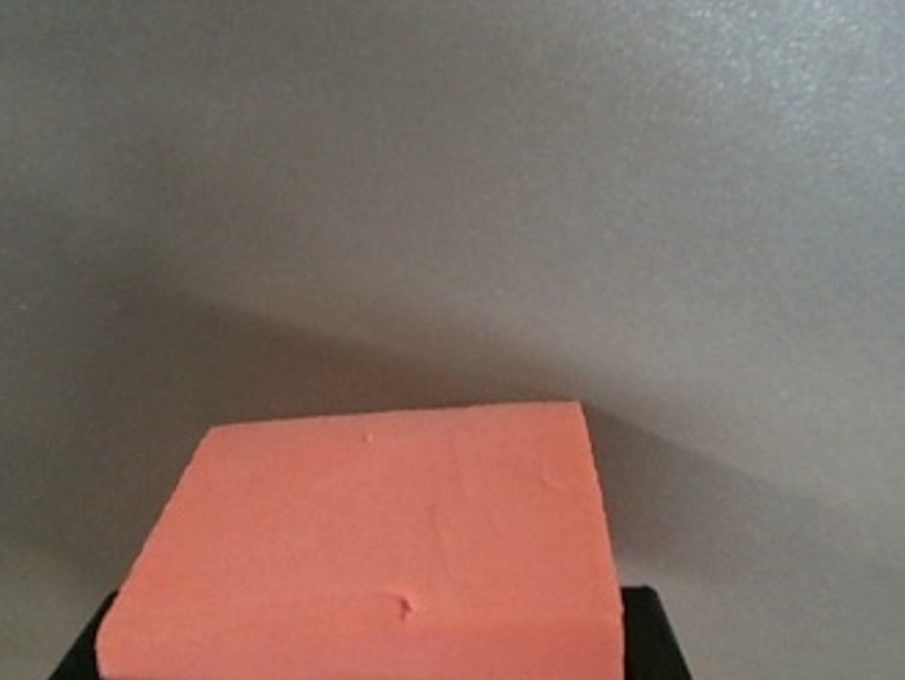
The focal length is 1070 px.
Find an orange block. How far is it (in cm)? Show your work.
Pixel: (367, 648)
Endpoints: (97, 649), (620, 649)
Apparent size = 620 - 97 = 523 px
True size ≈ 6.2 cm
Distance = focal length · true size / apparent size = 1070 · 6.2 / 523 = 12.7 cm
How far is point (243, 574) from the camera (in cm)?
13.5
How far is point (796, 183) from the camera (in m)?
0.166
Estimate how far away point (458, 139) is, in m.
0.166
